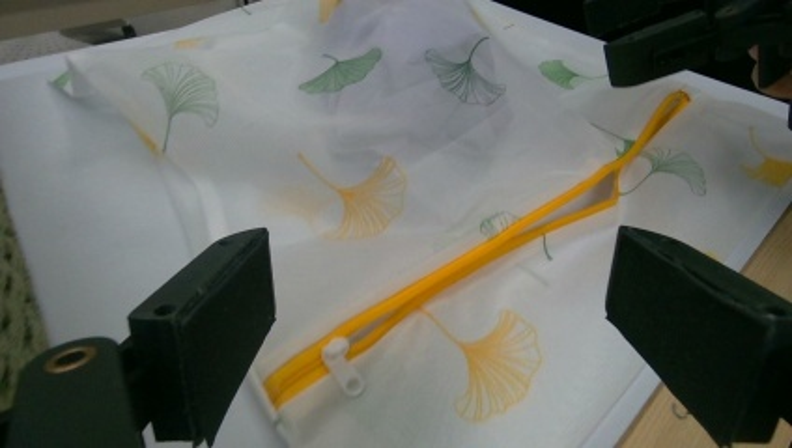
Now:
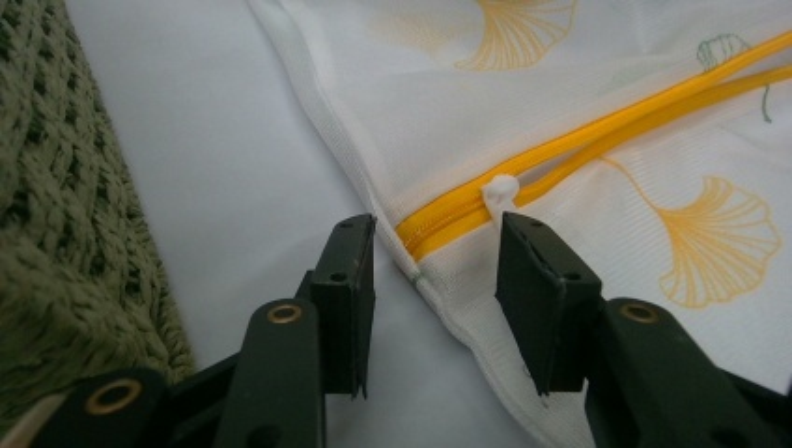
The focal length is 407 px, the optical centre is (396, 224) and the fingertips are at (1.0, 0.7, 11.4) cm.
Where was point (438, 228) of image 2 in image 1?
[291, 383]
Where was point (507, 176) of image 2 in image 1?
[340, 338]
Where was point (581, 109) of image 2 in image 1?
[407, 269]
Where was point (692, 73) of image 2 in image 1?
[479, 242]
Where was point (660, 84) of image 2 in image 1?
[459, 251]
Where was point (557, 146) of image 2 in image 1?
[378, 310]
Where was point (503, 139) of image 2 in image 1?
[347, 302]
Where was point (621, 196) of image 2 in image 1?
[432, 339]
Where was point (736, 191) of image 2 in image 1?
[519, 321]
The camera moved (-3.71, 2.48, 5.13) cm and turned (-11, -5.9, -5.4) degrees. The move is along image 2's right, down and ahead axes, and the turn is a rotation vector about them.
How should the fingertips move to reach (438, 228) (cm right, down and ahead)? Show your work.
Match in image 1: (291, 383)
Lens distortion: small
With the camera's turn undone = (291, 383) rotated by (11, 5.9, 5.4) degrees = (329, 288)
Shift in x = 329 - 438 = -109 px
Pixels from centre = 329 - 396 = -67 px
Depth = (focal length · move right - pixels from centre · move ahead) / shift = (407 · (-3.71) - (-67) · 5.13) / (-109) = (-1509.97 - (-343.71)) / (-109) = -1166.26 / (-109) = 10.7 cm
Right of the camera = (x - centre x) · depth / focal length = (438 - 396) · 10.7 / 407 = 1.1 cm
Down from the camera = (y - centre y) · depth / focal length = (228 - 224) · 10.7 / 407 = 0.1 cm
Offset = (right, down, depth) - fingertips = (1.1, 0.1, 10.7) - (1.0, 0.7, 11.4) = (0.1, -0.6, -0.7) cm
If I closed now, would that point be between the fingertips? yes
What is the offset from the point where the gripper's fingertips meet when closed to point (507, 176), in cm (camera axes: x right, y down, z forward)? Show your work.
Match in image 1: (340, 338)
Lens distortion: small
With the camera's turn undone = (340, 338) rotated by (11, 5.9, 5.4) degrees = (377, 253)
Shift in x = 377 - 507 = -130 px
Pixels from centre = 377 - 396 = -19 px
Depth = (focal length · move right - pixels from centre · move ahead) / shift = (407 · (-3.71) - (-19) · 5.13) / (-130) = (-1509.97 - (-97.47)) / (-130) = -1412.5 / (-130) = 10.9 cm
Right of the camera = (x - centre x) · depth / focal length = (507 - 396) · 10.9 / 407 = 3.0 cm
Down from the camera = (y - centre y) · depth / focal length = (176 - 224) · 10.9 / 407 = -1.3 cm
Offset = (right, down, depth) - fingertips = (3.0, -1.3, 10.9) - (1.0, 0.7, 11.4) = (2.0, -2.0, -0.5) cm
If I closed now, would that point be between the fingertips? no
